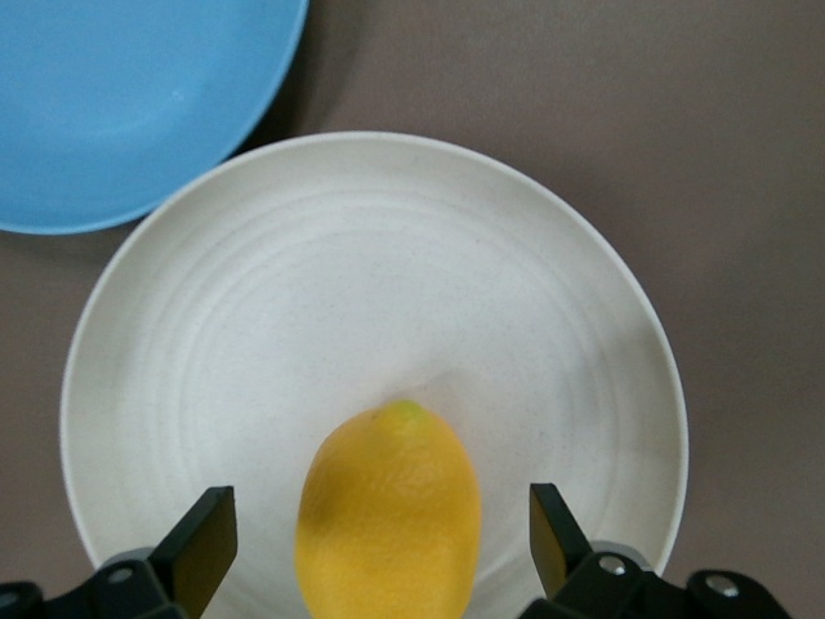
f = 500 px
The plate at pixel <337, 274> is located 79 mm from the end effector's fingertips.
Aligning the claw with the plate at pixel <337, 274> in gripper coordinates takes 18 mm to the left and 71 mm up.
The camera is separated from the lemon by 137 mm.
